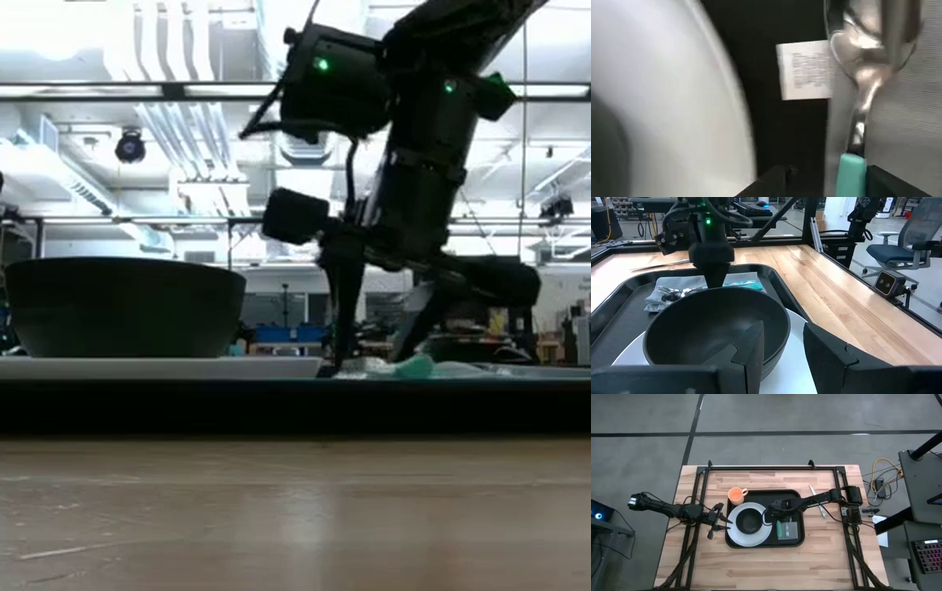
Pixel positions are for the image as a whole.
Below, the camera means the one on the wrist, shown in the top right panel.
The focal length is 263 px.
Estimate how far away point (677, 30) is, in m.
0.120
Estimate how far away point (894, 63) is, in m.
0.098
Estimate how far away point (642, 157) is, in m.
0.146
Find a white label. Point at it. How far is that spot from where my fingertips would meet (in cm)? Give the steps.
Where the fingertips would meet: pixel (831, 181), depth ≈ 10.9 cm
White label: pixel (804, 70), depth ≈ 11.2 cm
Ahead = object depth - fingertip depth = 11.2 - 10.9 = 0.3 cm
Right of the fingertips ≈ -1.1 cm
Down from the fingertips ≈ -4.7 cm
Straight-line distance = √(ahead² + right² + down²) = √(0.3² + (-1.1)² + (-4.7)²) = 4.8 cm
